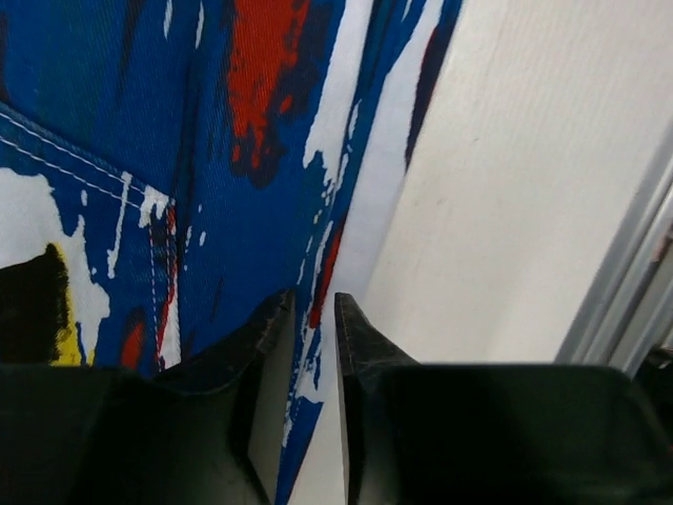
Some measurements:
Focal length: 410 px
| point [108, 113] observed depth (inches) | 5.0 |
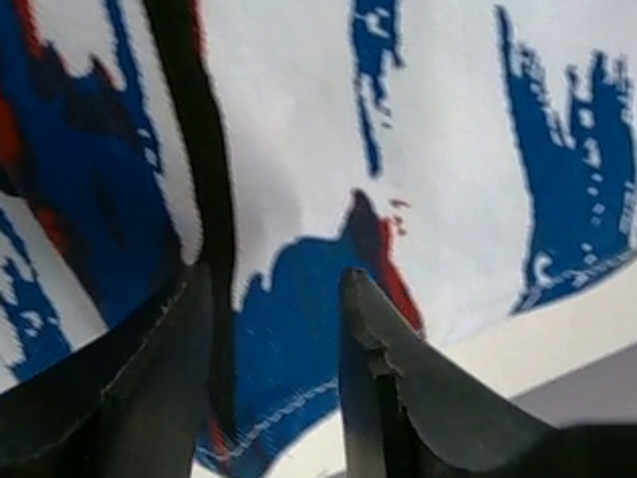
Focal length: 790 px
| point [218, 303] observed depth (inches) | 6.7 |
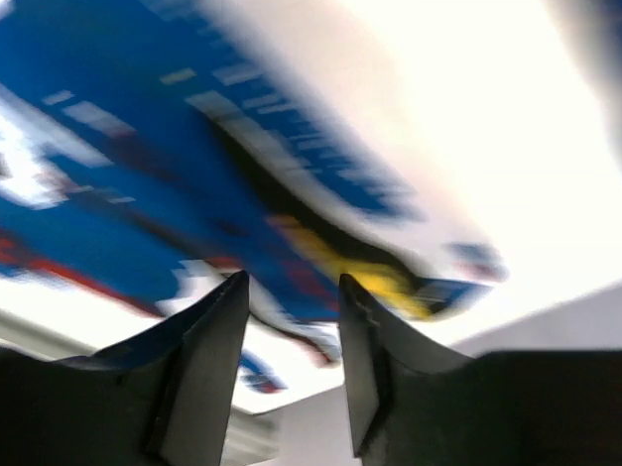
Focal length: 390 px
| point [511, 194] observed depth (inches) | 5.2 |
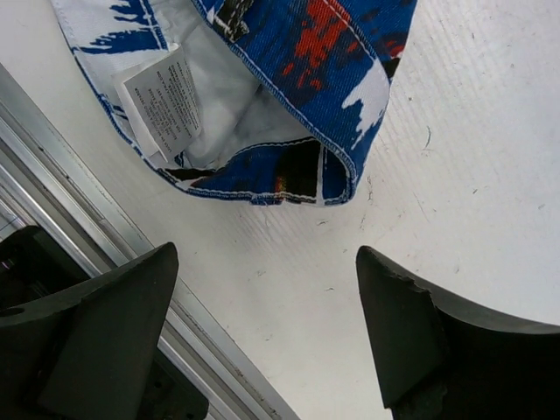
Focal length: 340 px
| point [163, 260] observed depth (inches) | 5.2 |
